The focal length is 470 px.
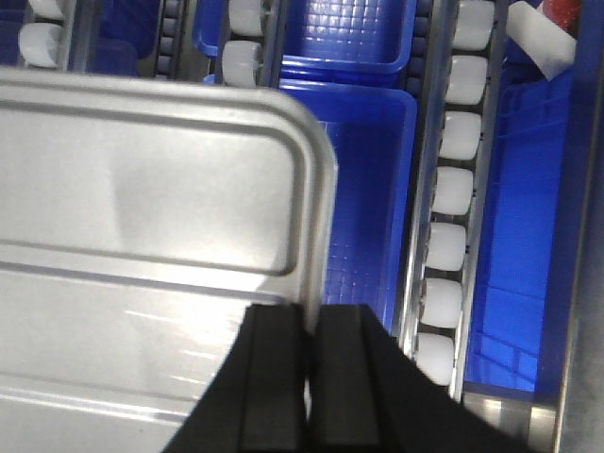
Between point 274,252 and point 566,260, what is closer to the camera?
point 274,252

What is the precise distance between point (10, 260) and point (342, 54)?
0.76 metres

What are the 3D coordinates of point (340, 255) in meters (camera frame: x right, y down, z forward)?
(0.067, 0.078, 0.791)

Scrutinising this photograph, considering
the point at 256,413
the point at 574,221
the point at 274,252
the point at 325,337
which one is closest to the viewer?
the point at 256,413

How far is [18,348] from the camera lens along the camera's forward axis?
0.15 meters

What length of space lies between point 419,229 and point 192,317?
0.19m

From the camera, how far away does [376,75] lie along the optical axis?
0.50 m

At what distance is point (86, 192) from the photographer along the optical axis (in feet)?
0.47

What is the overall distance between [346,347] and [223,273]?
0.176 feet

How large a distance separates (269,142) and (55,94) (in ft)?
0.21

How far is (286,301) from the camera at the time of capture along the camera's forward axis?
0.13 metres

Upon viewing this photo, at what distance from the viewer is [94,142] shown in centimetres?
13.9

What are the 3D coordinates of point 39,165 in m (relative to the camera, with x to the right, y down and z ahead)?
(-0.080, -0.013, 0.143)

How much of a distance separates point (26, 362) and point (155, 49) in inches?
28.60

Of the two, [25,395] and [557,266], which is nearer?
[25,395]

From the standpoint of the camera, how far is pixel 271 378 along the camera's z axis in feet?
0.28

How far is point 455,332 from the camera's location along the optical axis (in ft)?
0.94

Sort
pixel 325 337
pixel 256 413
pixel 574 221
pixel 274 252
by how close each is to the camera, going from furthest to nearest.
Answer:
pixel 574 221 → pixel 274 252 → pixel 325 337 → pixel 256 413

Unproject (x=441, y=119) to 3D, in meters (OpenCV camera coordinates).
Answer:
(0.090, -0.058, 0.301)

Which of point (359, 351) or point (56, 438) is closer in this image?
point (359, 351)

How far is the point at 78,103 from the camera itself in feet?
0.44

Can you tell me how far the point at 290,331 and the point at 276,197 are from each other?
0.145 feet

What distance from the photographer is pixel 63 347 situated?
15.2 centimetres
